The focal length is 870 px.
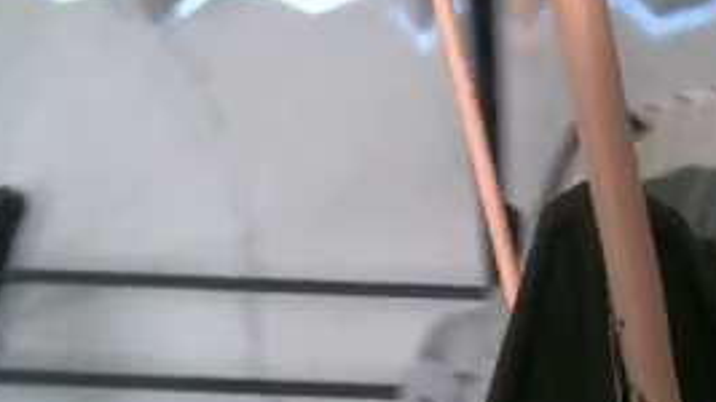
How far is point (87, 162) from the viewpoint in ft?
4.596

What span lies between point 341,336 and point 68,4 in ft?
2.453

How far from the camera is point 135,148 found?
1.398 m

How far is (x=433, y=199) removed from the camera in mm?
1280

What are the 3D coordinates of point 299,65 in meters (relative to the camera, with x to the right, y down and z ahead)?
(-0.085, -0.212, 1.420)

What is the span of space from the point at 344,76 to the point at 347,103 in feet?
0.164

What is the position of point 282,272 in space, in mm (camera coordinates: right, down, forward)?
(-100, 101, 1265)

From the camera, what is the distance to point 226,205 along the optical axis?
1330 millimetres

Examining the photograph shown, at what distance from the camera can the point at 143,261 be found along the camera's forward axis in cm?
130.9

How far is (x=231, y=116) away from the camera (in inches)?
55.02

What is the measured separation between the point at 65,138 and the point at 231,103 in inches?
9.87

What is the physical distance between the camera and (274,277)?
126.4 cm

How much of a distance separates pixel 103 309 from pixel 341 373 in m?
0.346

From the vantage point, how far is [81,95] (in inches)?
57.32

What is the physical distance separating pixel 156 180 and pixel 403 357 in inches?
18.39

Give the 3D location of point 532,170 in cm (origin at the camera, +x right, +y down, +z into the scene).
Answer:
(26.0, -4.6, 127.3)

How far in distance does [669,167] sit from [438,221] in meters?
0.446

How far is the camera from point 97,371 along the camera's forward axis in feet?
4.057
